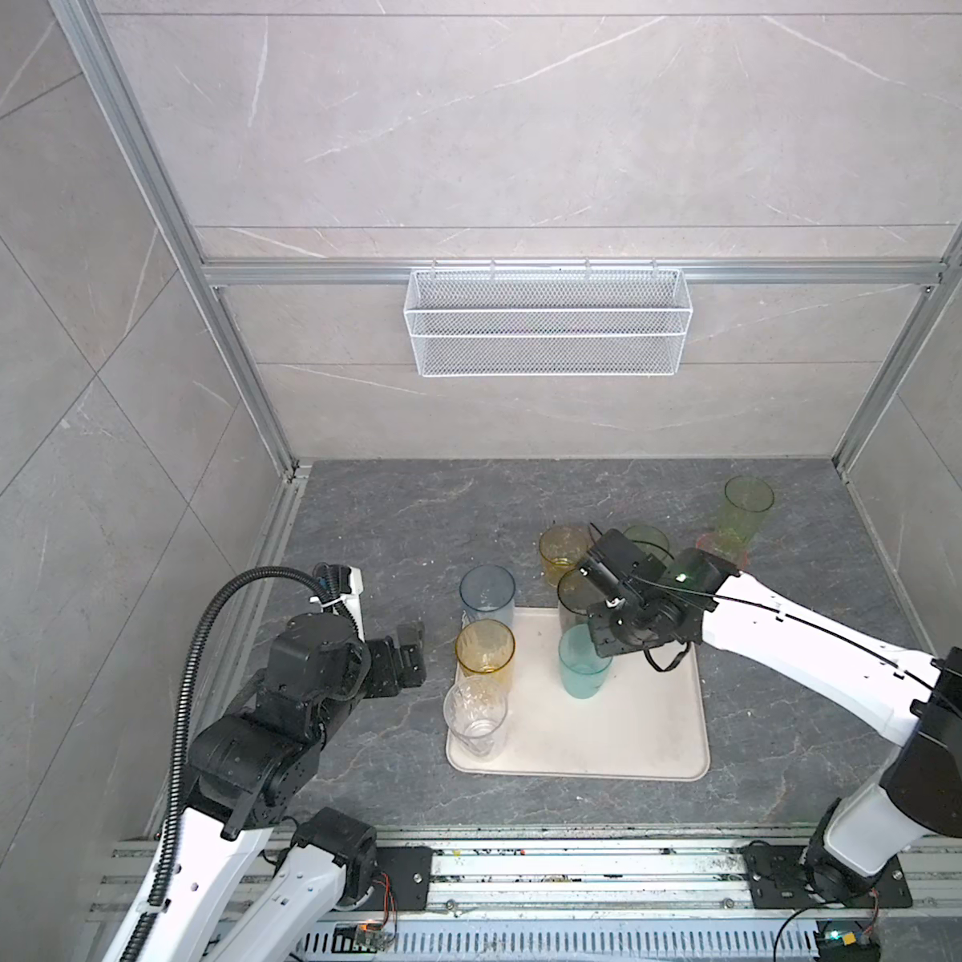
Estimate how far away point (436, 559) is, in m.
1.080
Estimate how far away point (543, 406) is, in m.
1.173
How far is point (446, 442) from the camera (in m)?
1.245
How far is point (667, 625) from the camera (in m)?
0.557
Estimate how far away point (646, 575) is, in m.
0.617
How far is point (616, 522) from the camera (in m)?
1.139
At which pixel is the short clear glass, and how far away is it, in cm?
(474, 704), 84.9 cm
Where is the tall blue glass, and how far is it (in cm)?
(488, 584), 87.4 cm
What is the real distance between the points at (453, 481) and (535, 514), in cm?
19.2
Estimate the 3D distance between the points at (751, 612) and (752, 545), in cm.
61.8
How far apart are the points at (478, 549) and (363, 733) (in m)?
0.373
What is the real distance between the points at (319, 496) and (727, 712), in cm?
86.0
